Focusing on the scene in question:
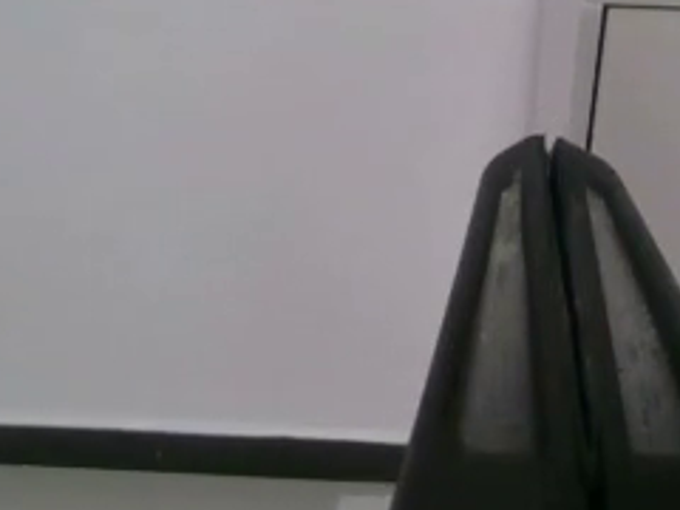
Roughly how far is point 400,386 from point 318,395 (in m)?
0.062

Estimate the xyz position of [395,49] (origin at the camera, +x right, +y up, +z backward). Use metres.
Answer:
(0.030, 0.114, -0.504)

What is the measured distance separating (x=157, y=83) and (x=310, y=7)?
0.339ft

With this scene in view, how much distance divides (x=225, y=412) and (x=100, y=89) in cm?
28.3

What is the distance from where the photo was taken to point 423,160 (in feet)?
1.794

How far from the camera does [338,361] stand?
0.674 m

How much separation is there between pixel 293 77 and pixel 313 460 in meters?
0.339

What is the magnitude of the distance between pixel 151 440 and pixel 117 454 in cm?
3.4

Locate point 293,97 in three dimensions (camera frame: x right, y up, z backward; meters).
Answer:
(-0.026, 0.091, -0.533)

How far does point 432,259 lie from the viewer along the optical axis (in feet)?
1.957

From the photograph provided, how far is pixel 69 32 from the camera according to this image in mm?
526

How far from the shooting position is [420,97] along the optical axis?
20.50 inches

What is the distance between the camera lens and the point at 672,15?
0.847 ft

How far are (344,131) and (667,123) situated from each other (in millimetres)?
279

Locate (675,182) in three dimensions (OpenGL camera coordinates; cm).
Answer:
(11.3, 2.4, -29.9)

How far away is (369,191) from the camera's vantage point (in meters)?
0.568

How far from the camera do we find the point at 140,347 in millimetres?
687

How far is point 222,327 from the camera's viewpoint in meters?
0.662
